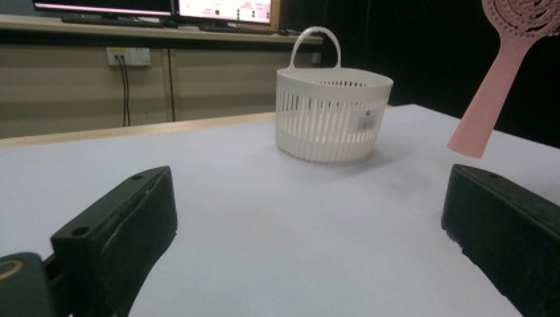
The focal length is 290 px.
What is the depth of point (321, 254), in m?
0.224
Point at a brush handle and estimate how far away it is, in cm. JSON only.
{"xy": [485, 106], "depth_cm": 24.7}
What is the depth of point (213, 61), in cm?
148.9
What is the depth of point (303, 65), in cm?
168.1
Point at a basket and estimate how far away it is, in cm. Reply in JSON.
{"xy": [333, 115], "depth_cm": 33.1}
